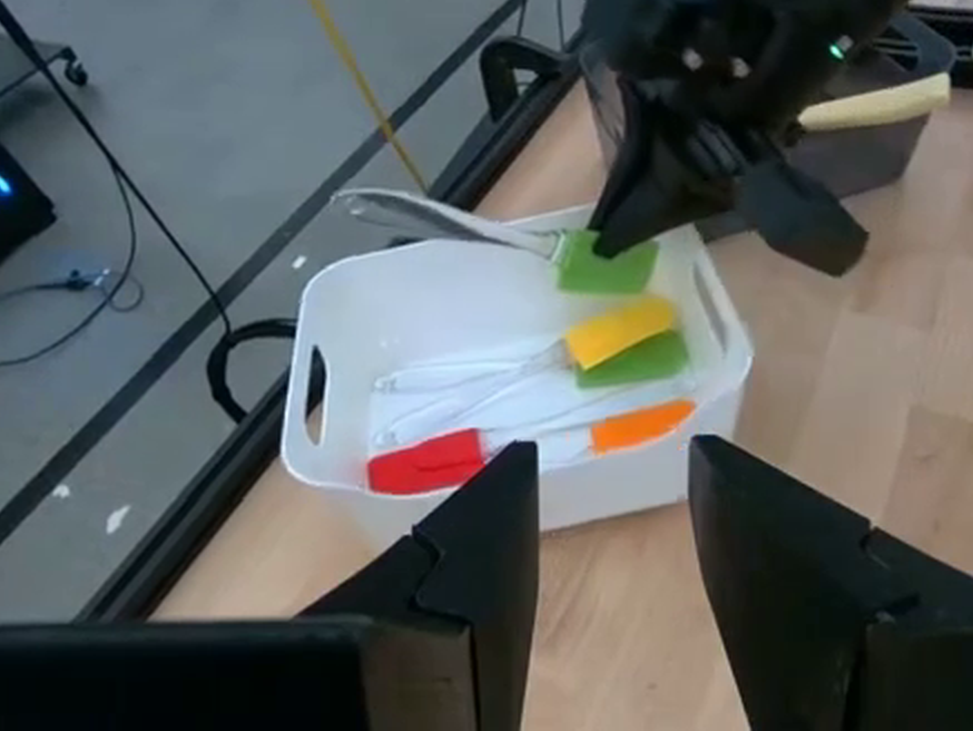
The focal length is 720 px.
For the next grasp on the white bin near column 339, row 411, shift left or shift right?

left

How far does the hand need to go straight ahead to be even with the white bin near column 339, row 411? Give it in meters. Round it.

0.25 meters forward.

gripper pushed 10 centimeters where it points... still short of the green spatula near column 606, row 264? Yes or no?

Yes.

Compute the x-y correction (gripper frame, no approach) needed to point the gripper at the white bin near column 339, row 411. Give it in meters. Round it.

0.12 meters left, 0.11 meters down.

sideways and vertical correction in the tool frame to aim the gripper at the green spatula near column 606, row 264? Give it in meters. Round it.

0.02 meters right, 0.04 meters down.

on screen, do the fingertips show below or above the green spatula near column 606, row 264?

Below.

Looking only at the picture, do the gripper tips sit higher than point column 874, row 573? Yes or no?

Yes.

